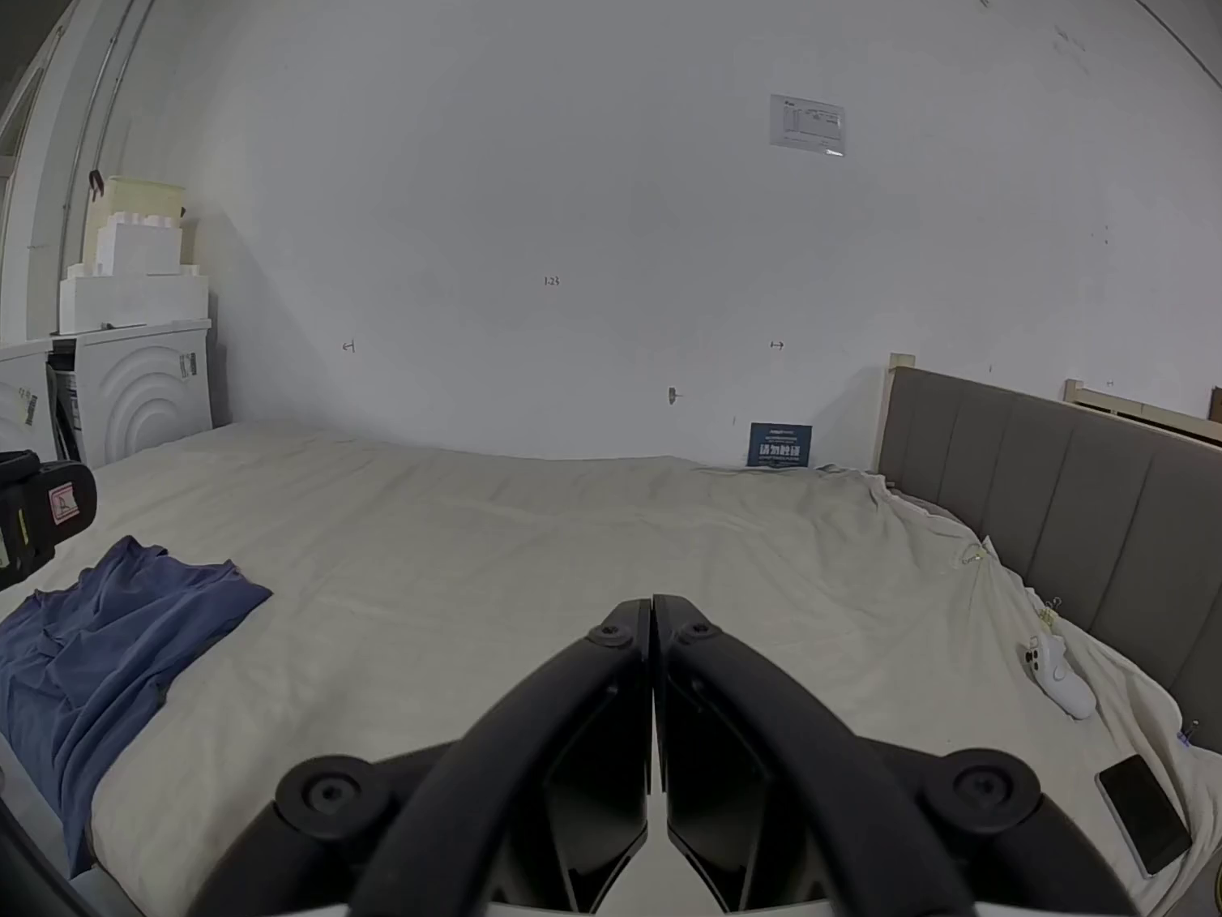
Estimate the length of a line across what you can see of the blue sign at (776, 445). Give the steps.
True span ≈ 17.1 cm
Edges: (749, 444), (809, 447)
Span in the image = √((809 − 749)² + (447 − 444)²) = 60 px
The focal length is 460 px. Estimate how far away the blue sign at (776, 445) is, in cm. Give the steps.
Depth = focal length × true span / span in the image = 460 × 17.1 / 60 = 131.1 cm
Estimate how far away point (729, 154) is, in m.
1.104
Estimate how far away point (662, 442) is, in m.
1.231
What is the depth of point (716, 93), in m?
1.070
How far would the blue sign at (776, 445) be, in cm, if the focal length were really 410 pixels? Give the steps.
Depth = focal length × true span / span in the image = 410 × 17.1 / 60 = 116.9 cm
